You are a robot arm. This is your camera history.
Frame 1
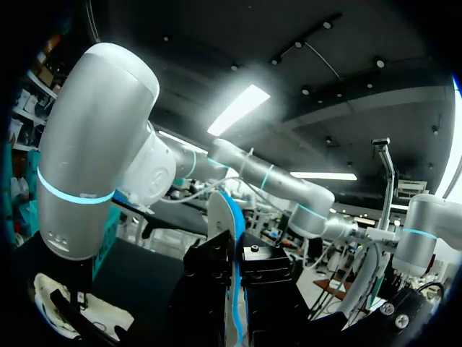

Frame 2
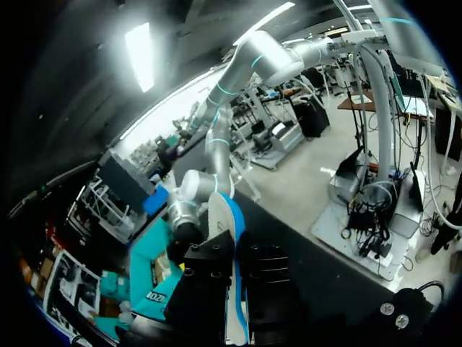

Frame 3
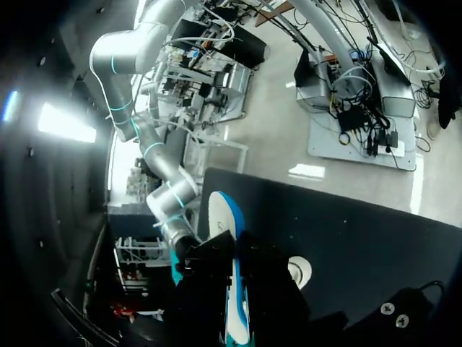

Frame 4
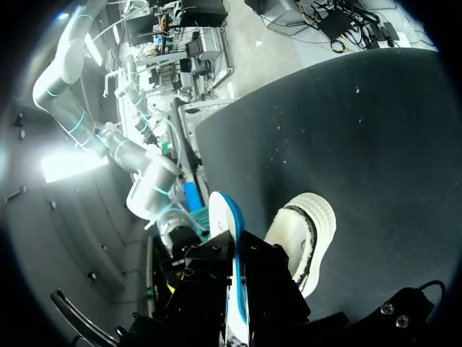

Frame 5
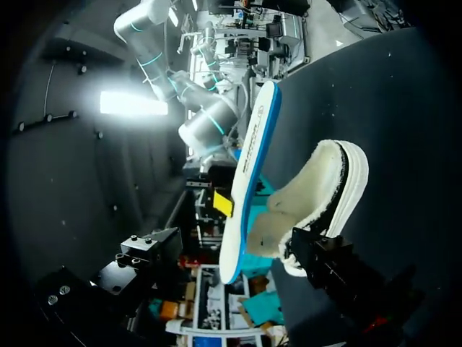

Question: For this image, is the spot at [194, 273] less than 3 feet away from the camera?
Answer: no

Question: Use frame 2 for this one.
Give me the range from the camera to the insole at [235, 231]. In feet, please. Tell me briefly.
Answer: I'd estimate 0.3 feet.

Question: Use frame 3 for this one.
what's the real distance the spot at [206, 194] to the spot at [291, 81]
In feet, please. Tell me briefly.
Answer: Roughly 4.4 feet.

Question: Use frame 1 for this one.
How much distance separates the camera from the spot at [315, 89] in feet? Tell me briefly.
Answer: Its depth is about 5.9 feet.

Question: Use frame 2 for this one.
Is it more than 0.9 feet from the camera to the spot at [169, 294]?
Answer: yes

